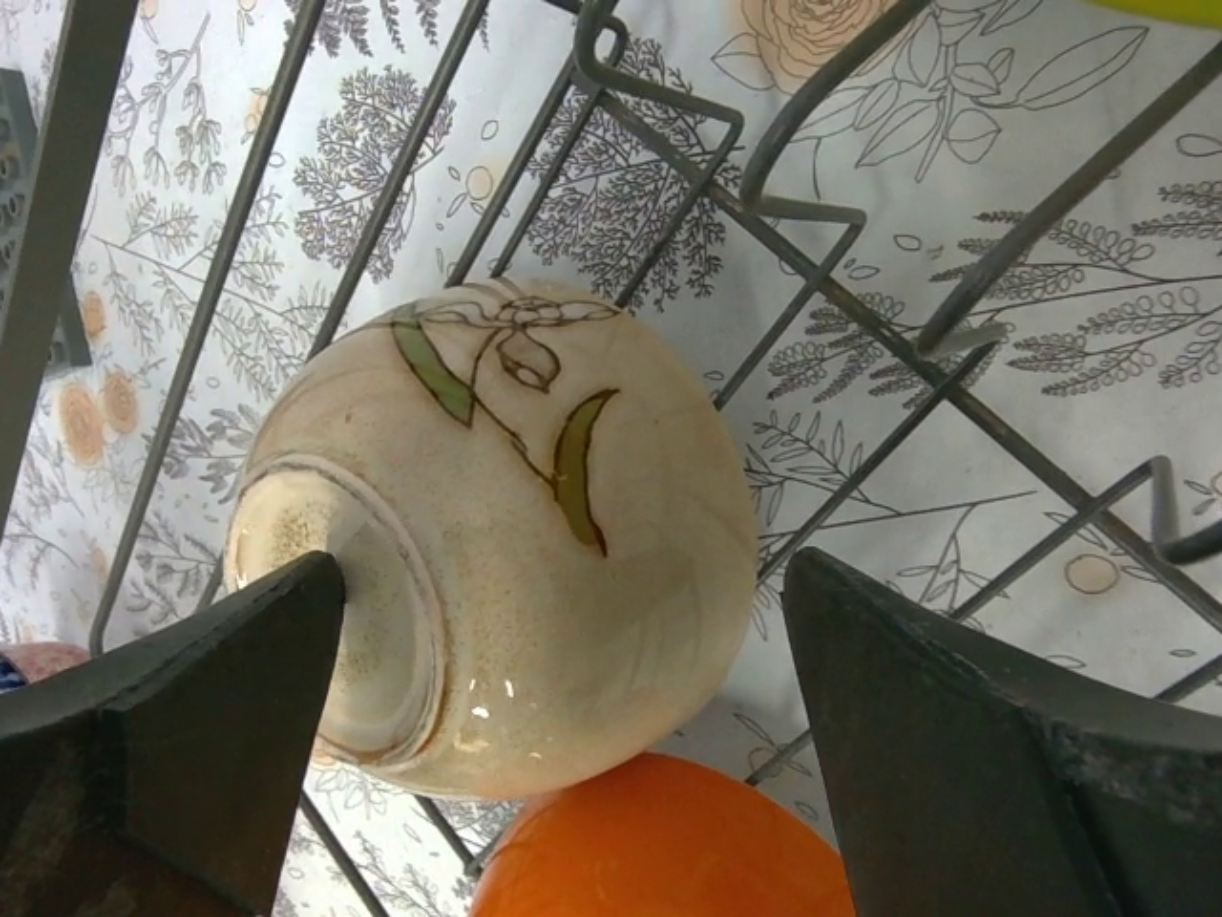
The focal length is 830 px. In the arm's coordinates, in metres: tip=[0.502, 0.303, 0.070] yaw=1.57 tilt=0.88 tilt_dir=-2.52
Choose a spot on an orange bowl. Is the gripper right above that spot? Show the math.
Orange bowl: pixel (657, 841)
Going straight down, the gripper lands at: (562, 569)
Offset right in the image ~ 0.009 m
Offset up in the image ~ -0.064 m
Image right, in the arm's axes = (cos(yaw), sin(yaw)) = (cos(1.57), sin(1.57)) = (0.001, 1.000)
Image up, in the arm's axes = (-sin(yaw), cos(yaw)) = (-1.000, 0.001)
Move = offset right * image right + offset up * image up = 0.009 * (0.001, 1.000) + (-0.064) * (-1.000, 0.001) = (0.064, 0.009) m
Goal = tip + move = (0.502, 0.303) + (0.064, 0.009) = (0.566, 0.312) m
Distance to move = sqrt(0.064**2 + 0.009**2) = 0.065 m
Lined up (within 0.02 m)? 0.065 >= 0.02, so no
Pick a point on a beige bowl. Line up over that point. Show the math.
Beige bowl: pixel (495, 453)
Going straight down, the gripper lands at: (562, 569)
Offset right in the image ~ -0.005 m
Offset up in the image ~ 0.023 m
Image right, in the arm's axes = (cos(yaw), sin(yaw)) = (cos(1.57), sin(1.57)) = (0.001, 1.000)
Image up, in the arm's axes = (-sin(yaw), cos(yaw)) = (-1.000, 0.001)
Move = offset right * image right + offset up * image up = -0.005 * (0.001, 1.000) + 0.023 * (-1.000, 0.001) = (-0.023, -0.005) m
Goal = tip + move = (0.502, 0.303) + (-0.023, -0.005) = (0.479, 0.298) m
Distance to move = sqrt((-0.023)**2 + (-0.005)**2) = 0.024 m
Lined up to begin with (within 0.02 m)? 0.024 >= 0.02, so no
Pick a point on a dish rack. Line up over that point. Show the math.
Dish rack: pixel (944, 352)
Going straight down, the gripper lands at: (562, 569)
Offset right in the image ~ 0.048 m
Offset up in the image ~ 0.037 m
Image right, in the arm's axes = (cos(yaw), sin(yaw)) = (cos(1.57), sin(1.57)) = (0.001, 1.000)
Image up, in the arm's axes = (-sin(yaw), cos(yaw)) = (-1.000, 0.001)
Move = offset right * image right + offset up * image up = 0.048 * (0.001, 1.000) + 0.037 * (-1.000, 0.001) = (-0.037, 0.048) m
Goal = tip + move = (0.502, 0.303) + (-0.037, 0.048) = (0.465, 0.351) m
Distance to move = sqrt((-0.037)**2 + 0.048**2) = 0.061 m
Lined up to begin with (within 0.02 m)? 0.061 >= 0.02, so no
